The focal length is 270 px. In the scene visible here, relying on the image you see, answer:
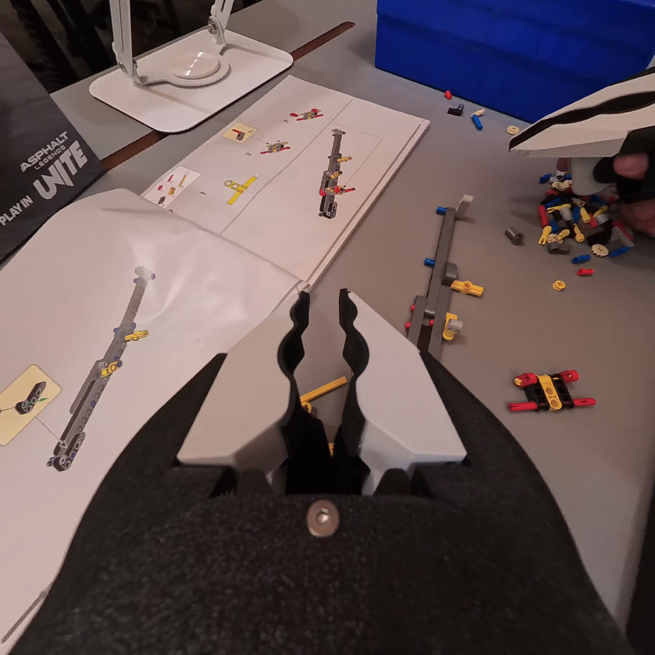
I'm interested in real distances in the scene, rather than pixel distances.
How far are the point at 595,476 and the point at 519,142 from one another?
0.800 ft

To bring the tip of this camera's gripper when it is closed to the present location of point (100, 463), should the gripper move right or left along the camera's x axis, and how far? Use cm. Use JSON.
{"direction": "left", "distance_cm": 13.5}

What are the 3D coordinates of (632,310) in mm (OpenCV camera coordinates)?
(240, -14, 216)

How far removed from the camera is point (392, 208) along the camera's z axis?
0.857 feet

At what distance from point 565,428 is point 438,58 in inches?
16.34

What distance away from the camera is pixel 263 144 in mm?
294

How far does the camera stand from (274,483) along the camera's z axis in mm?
156

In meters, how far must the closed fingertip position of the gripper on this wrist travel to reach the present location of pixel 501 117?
0.36

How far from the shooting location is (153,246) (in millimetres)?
213

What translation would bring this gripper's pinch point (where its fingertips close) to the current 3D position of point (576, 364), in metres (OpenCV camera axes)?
(0.178, 0.041, 0.044)

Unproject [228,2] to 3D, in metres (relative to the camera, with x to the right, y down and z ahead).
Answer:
(-0.123, -0.400, 0.339)

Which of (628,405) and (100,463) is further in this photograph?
(628,405)

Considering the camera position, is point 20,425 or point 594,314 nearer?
point 20,425

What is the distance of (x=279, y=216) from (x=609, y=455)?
0.29 m

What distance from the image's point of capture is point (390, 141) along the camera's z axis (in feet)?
0.98

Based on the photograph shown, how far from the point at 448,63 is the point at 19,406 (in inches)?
20.47

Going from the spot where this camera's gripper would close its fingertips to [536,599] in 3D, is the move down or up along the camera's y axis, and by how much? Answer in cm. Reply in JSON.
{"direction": "down", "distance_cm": 5.5}

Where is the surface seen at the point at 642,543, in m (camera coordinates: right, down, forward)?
(0.173, 0.119, 0.152)

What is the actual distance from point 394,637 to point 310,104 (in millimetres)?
425

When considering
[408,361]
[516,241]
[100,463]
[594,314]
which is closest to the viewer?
[408,361]

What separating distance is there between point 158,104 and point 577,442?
1.676ft

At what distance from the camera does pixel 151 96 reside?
32.9 centimetres

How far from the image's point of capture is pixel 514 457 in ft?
0.21

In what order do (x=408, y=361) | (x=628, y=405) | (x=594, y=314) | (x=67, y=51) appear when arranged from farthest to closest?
(x=67, y=51) → (x=594, y=314) → (x=628, y=405) → (x=408, y=361)

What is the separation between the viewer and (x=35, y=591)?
139mm

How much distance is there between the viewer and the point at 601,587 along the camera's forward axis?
0.471 feet

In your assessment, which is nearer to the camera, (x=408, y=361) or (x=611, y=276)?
(x=408, y=361)
